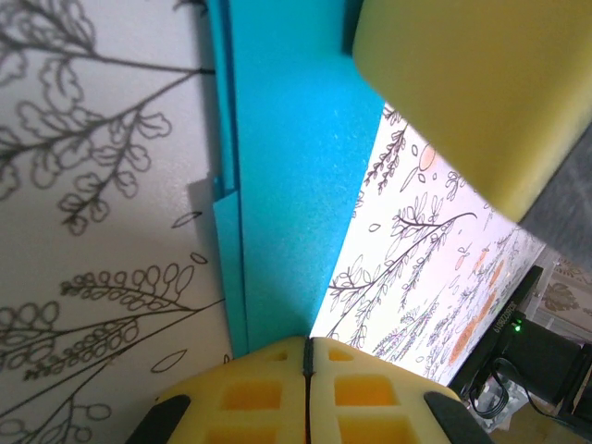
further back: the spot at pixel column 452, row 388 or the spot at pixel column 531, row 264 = spot at pixel column 531, row 264
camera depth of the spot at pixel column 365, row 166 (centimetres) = 8.2
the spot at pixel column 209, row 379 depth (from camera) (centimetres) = 6.9
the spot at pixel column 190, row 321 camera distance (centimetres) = 6.4
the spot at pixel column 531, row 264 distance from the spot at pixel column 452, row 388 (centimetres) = 17.4
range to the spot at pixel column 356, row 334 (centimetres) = 11.9
